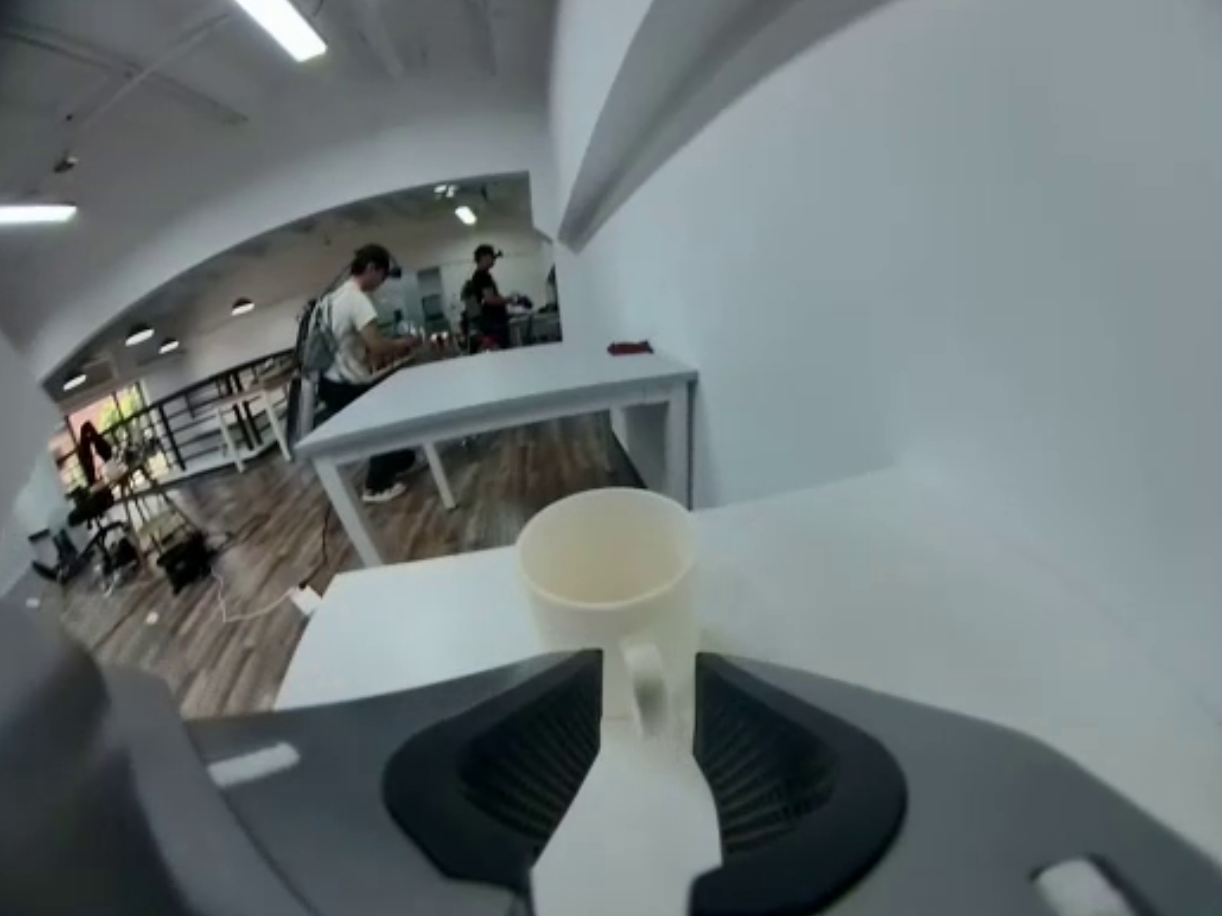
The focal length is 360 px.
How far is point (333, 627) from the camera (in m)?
0.200
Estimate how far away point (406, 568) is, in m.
0.258
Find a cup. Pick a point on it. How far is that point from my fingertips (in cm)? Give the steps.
Where the fingertips would meet: pixel (628, 645), depth ≈ 10.7 cm
Cup: pixel (613, 613), depth ≈ 13.0 cm
Ahead = object depth − fingertip depth = 13.0 − 10.7 = 2.3 cm
Right of the fingertips ≈ -0.7 cm
Down from the fingertips ≈ -0.2 cm
Total distance = √(ahead² + right² + down²) = √(2.3² + (-0.7)² + (-0.2)²) = 2.4 cm
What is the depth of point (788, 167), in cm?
39.7
